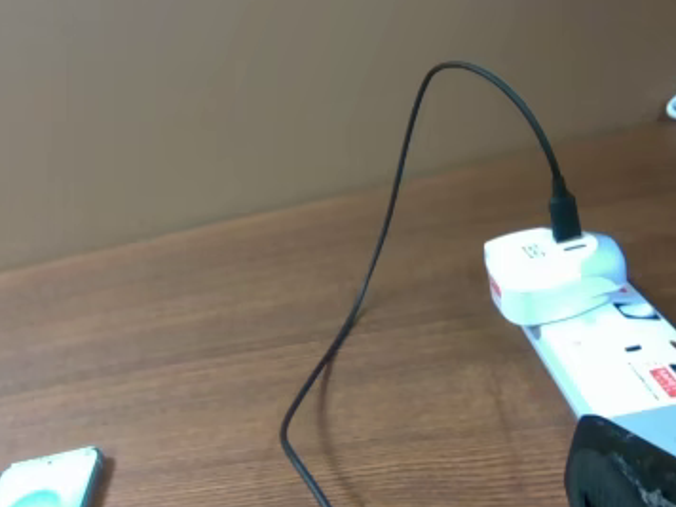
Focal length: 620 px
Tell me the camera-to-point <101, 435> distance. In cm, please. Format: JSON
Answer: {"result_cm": 39.1}
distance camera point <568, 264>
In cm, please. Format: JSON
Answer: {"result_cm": 34.2}
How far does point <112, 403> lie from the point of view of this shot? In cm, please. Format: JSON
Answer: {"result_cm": 41.5}
